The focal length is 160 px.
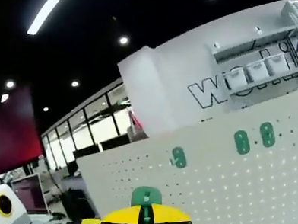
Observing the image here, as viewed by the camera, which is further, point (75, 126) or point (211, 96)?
point (75, 126)

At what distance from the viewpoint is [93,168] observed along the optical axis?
453mm

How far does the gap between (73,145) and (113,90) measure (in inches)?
103.41

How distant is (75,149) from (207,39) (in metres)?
5.117

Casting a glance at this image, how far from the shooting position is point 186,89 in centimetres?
272.3

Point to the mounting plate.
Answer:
(243, 186)

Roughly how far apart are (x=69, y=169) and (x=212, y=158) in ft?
9.876

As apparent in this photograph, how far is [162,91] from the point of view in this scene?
2.668 meters

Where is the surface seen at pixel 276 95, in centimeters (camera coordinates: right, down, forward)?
(202.1, -33.1, 196.9)

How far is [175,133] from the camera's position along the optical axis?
315mm

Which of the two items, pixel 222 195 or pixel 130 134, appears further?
pixel 130 134

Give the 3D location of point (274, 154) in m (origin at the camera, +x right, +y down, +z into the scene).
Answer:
(0.230, 0.070, 0.219)

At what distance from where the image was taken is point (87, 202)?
2211 mm

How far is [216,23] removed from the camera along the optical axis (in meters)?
2.357

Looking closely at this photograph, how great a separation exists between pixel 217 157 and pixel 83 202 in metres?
2.643

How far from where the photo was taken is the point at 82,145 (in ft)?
16.113

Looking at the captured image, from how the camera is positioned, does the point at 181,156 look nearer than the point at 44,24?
Yes

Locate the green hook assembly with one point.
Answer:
(145, 197)

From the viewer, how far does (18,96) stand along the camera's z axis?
1.887 feet
